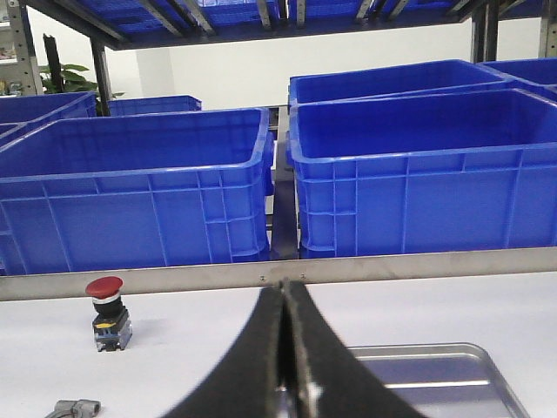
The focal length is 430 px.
Query: Distance from the jaw tips to the red-capped push button along the approach axis? Report lengths in cm.
Result: Roughly 30.7 cm ahead of the tips.
Query: Left or right of the gripper: the red-capped push button?
Result: The red-capped push button? left.
